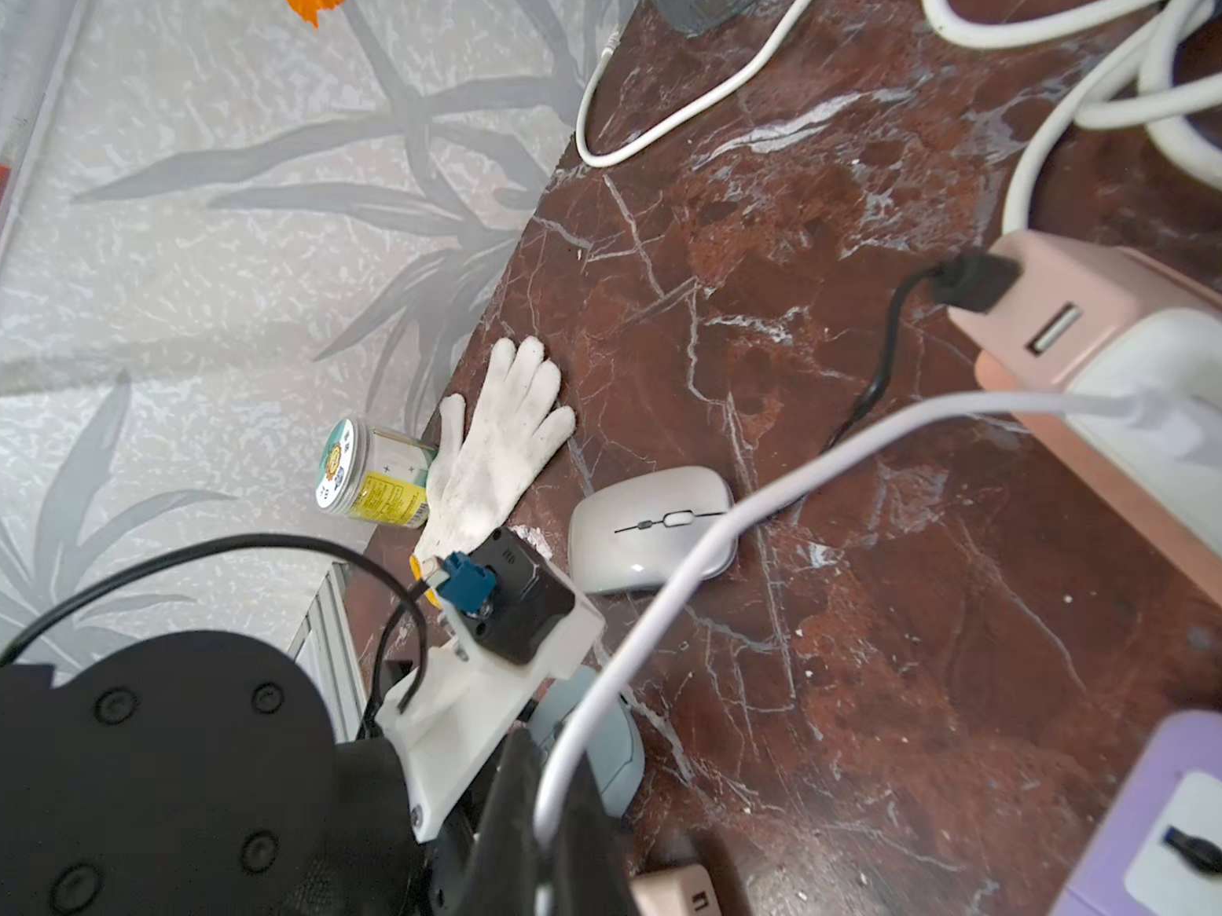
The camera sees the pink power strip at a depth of 13 cm.
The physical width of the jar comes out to 9 cm.
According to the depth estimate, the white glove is 43 cm from the camera.
